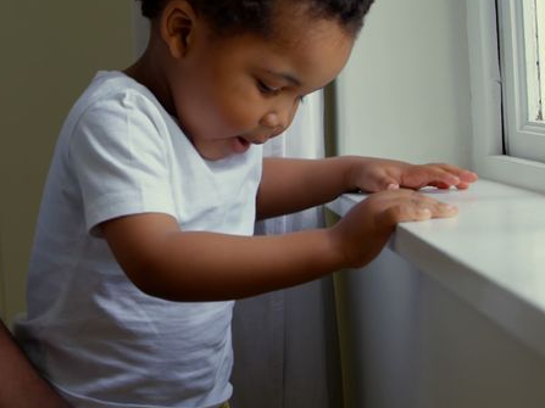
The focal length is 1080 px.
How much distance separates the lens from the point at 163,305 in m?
1.17

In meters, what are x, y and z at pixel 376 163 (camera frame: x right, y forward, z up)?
(0.12, 1.29, 0.05)

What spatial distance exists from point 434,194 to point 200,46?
33 cm

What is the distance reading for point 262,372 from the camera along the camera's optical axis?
1.41 m

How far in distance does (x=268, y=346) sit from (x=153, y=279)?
0.44 meters

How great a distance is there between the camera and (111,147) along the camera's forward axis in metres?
1.04

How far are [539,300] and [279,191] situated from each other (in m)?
0.70

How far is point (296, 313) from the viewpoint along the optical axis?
142 centimetres

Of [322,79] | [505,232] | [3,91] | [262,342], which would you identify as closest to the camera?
[505,232]

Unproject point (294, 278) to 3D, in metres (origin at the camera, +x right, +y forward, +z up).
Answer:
(0.02, 1.01, -0.07)

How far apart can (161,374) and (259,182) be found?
0.26 metres

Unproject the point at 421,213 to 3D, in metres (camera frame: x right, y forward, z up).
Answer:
(0.14, 1.03, -0.01)

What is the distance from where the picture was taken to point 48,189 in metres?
1.19

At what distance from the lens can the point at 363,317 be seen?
57.7 inches

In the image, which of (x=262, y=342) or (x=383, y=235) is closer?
(x=383, y=235)

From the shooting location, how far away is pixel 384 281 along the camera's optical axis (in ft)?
4.34

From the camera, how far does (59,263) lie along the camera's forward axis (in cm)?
117

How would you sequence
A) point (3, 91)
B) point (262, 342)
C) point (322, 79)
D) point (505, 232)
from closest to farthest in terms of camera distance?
point (505, 232) < point (322, 79) < point (262, 342) < point (3, 91)

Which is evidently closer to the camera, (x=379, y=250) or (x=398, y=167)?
(x=379, y=250)

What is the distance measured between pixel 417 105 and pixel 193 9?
1.57 feet

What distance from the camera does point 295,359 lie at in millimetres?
1421

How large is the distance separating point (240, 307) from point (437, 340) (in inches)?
14.3

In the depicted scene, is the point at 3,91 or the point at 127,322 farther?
the point at 3,91
